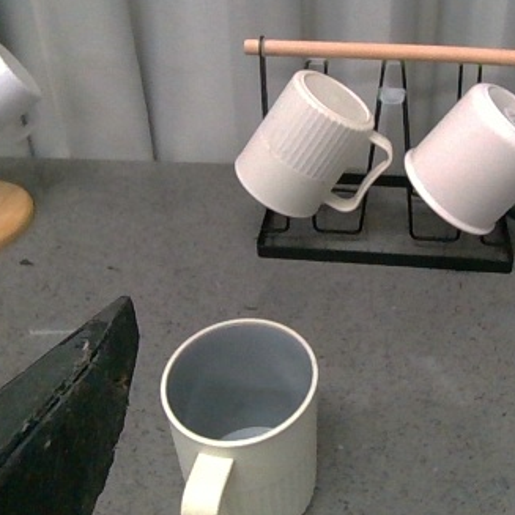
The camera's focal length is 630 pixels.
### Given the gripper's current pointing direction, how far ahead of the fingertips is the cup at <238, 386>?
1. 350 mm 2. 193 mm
2. 193 mm

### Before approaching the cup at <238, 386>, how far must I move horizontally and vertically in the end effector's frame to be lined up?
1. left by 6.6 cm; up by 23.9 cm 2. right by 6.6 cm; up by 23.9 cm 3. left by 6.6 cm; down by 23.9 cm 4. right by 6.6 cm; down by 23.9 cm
3. left by 6.6 cm; down by 23.9 cm

